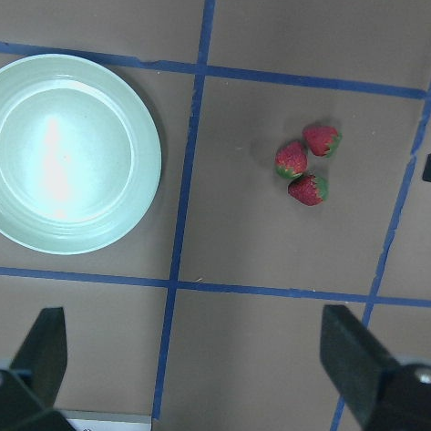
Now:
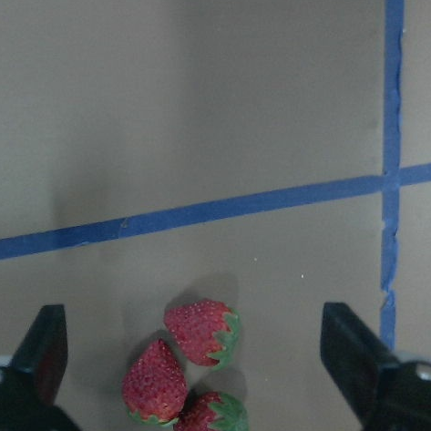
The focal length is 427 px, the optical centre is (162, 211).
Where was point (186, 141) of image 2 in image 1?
[340, 46]
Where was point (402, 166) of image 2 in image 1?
out of view
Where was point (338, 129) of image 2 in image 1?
[412, 61]
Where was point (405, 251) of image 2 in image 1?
[428, 136]
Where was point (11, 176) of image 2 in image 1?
[260, 40]
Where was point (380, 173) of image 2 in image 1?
[426, 90]
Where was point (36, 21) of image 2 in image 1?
out of view
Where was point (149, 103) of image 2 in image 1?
[330, 23]
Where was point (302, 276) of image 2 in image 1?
[373, 133]
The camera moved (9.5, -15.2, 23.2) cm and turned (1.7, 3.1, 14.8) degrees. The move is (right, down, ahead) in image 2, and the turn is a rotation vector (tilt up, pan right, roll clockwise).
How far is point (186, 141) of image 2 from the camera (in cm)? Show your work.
Same point in image 1: (340, 46)
Lens distortion: small
Corrected for the turn = (340, 46) rotated by (-1.7, -3.1, -14.8) degrees = (267, 27)
Shift in y = 27 - 141 = -114 px
Pixels from centre = 27 - 211 = -184 px
Depth = (focal length * move down - pixels from centre * move ahead) / shift = (427 * (-15.2) - (-184) * 23.2) / (-114) = (-6490.4 - (-4268.8)) / (-114) = -2221.6 / (-114) = 19.5 cm
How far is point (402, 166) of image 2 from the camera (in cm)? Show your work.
Same point in image 1: out of view, so can't triangulate
Depth by eye ≈ 21.8 cm
